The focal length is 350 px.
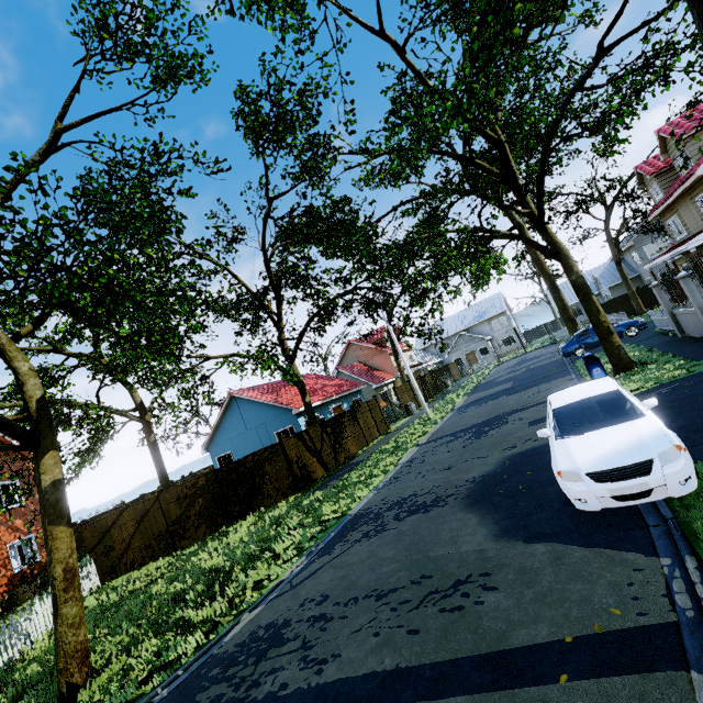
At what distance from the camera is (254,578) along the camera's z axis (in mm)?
8148

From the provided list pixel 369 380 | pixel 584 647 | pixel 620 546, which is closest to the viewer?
pixel 584 647

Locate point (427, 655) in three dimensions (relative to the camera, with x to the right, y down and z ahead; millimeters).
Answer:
(875, 3480, 4027)

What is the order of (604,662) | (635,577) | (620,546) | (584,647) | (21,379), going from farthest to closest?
(21,379) > (620,546) > (635,577) > (584,647) > (604,662)

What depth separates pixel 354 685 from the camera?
403 centimetres

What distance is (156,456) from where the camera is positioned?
17.7 metres

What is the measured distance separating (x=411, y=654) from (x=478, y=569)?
5.29ft

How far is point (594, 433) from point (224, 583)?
8529 mm

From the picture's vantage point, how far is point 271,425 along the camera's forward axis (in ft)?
83.8

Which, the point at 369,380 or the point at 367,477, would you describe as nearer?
the point at 367,477

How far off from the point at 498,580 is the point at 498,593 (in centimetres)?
27

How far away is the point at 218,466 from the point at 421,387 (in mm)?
18889

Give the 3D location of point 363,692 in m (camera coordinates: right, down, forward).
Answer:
(0.13, 3.77, 3.89)

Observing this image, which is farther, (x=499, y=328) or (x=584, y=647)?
(x=499, y=328)

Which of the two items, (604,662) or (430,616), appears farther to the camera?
(430,616)

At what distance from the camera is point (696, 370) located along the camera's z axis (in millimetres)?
9617

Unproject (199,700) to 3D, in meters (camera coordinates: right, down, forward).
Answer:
(-2.13, 4.89, 4.93)

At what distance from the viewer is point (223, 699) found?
474 cm

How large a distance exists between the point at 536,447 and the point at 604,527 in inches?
177

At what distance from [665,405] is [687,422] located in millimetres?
1486

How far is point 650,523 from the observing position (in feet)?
15.4

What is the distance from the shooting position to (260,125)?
1215cm

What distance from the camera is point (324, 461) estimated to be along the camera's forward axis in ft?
58.0
